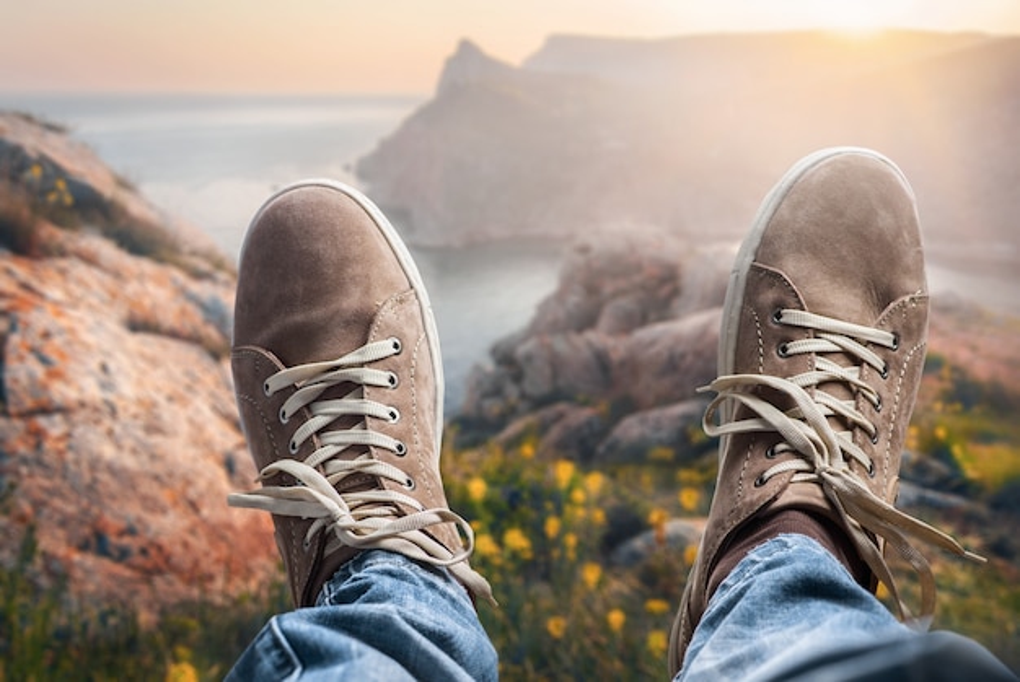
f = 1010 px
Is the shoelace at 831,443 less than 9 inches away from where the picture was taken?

No

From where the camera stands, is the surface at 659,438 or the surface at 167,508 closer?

The surface at 167,508

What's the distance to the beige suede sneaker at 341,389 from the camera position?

Approx. 20.6 inches

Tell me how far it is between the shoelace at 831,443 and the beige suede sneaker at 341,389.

Approx. 9.7 inches

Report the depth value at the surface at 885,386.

Approx. 21.0 inches

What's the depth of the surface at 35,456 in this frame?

Approx. 22.9 inches

